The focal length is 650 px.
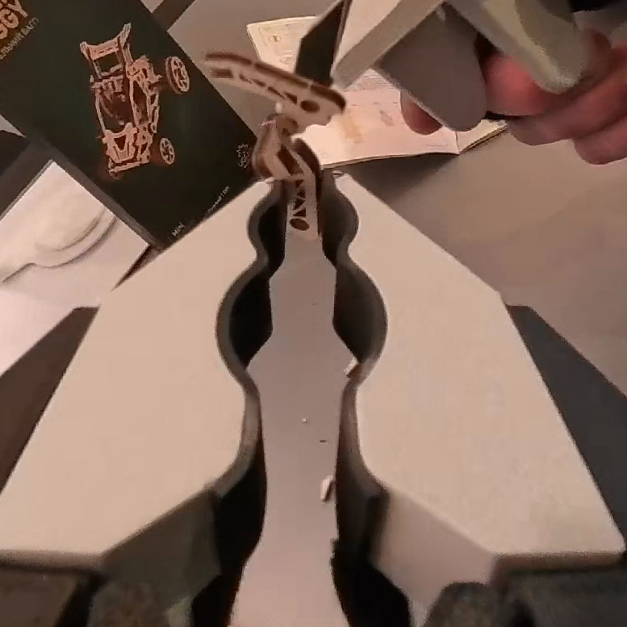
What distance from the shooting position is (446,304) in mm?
96

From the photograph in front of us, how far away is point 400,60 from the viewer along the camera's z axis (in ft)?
0.622

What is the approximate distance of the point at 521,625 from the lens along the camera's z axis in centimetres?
6.3

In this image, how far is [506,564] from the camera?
66 mm

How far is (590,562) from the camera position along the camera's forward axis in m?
0.066

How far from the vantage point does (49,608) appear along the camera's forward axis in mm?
62

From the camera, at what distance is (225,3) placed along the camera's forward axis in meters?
0.550

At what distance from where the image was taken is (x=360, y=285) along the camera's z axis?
10.0cm

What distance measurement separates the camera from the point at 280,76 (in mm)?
153
